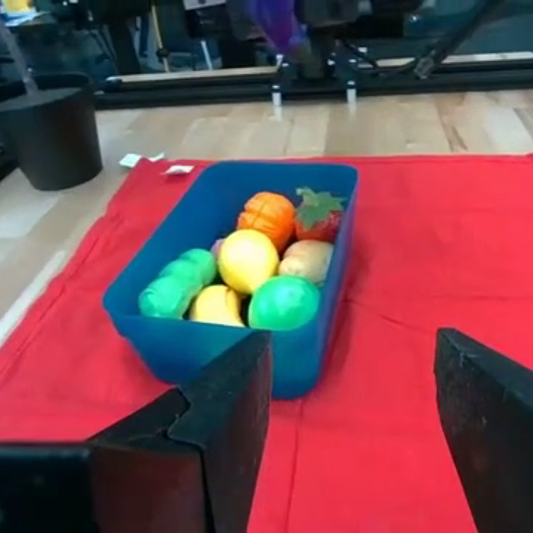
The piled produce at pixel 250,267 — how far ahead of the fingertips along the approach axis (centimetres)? roughly 21.1 cm
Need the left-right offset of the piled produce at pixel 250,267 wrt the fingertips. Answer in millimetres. 44 mm to the left
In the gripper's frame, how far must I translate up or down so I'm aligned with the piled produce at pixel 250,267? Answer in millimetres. 53 mm down
